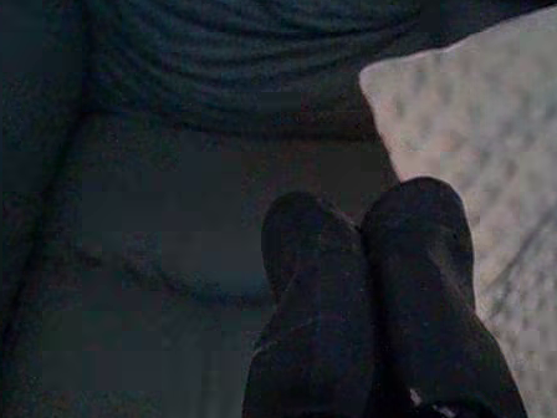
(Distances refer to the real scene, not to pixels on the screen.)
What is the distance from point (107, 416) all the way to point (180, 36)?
426 mm

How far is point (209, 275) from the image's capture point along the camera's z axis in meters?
0.508

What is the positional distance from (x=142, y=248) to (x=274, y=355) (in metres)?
0.463

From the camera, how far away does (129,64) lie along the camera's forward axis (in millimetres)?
635

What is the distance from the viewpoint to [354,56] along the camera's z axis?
0.685 meters

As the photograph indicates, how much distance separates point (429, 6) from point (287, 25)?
23.3cm

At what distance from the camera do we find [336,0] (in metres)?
0.635

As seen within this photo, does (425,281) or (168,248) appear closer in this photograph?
(425,281)

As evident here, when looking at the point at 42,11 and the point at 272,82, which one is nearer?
the point at 42,11

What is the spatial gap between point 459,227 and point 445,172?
0.127m

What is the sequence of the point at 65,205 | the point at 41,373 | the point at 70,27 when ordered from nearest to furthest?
1. the point at 41,373
2. the point at 65,205
3. the point at 70,27

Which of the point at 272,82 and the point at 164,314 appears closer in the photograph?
the point at 164,314

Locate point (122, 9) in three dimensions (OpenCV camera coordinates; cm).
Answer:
(-18.0, -23.2, 61.1)

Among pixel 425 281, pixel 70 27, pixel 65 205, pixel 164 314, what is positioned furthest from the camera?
pixel 70 27

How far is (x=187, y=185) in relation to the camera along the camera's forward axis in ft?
1.921

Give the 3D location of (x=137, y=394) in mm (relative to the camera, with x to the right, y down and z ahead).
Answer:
(-105, 140, 392)

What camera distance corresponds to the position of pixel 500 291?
218 millimetres

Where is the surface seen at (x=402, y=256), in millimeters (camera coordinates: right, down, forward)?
(18, 7, 73)

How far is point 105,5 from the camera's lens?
61.7cm

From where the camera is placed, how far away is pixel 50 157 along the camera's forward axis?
0.527 meters

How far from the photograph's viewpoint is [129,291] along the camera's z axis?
465 mm

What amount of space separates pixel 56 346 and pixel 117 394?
0.063 meters

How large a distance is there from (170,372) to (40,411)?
92 mm
